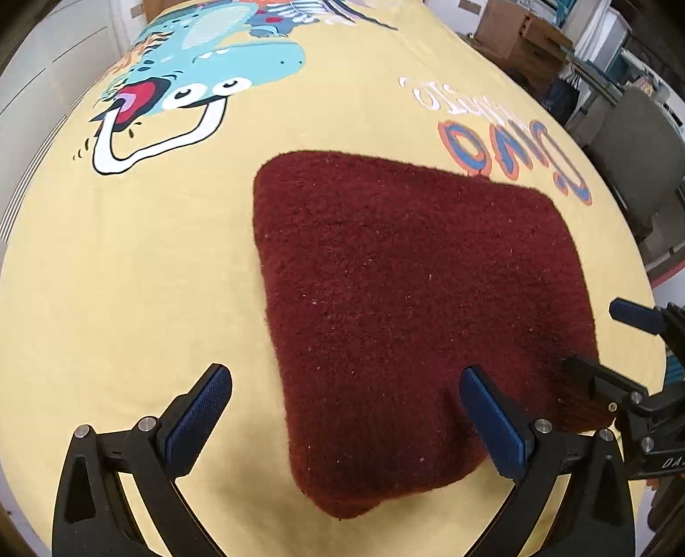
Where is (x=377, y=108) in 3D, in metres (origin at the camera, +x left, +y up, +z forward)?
(-0.049, 0.245, 0.337)

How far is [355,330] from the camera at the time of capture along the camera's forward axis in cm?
14.4

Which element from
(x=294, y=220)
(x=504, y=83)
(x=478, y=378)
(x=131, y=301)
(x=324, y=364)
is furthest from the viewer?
(x=504, y=83)

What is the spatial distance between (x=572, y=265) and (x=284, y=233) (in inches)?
8.92

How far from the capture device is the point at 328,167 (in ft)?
0.602

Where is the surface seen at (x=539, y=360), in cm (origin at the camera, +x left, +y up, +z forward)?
(-13.5, -5.5, 14.6)

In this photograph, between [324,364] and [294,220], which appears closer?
[324,364]

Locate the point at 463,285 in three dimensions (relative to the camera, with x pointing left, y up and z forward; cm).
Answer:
(-7.6, -0.4, 16.0)

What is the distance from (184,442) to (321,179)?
0.170 meters

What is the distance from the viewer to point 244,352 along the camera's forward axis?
0.671 feet

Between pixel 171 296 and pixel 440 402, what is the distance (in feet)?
0.762

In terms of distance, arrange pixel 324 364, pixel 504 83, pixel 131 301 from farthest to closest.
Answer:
pixel 504 83
pixel 131 301
pixel 324 364

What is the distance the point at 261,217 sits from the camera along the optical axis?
0.586 ft

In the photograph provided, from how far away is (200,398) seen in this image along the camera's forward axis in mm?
80

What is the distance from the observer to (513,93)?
500 mm

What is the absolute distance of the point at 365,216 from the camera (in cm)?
17.0

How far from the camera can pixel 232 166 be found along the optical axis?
27.3 centimetres

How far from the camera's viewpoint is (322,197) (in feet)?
0.573

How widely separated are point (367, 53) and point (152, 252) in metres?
0.572

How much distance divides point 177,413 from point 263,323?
5.77 inches

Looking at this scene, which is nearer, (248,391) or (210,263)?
(248,391)

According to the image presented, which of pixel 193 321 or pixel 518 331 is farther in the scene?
pixel 193 321

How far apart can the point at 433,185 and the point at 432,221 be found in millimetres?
35
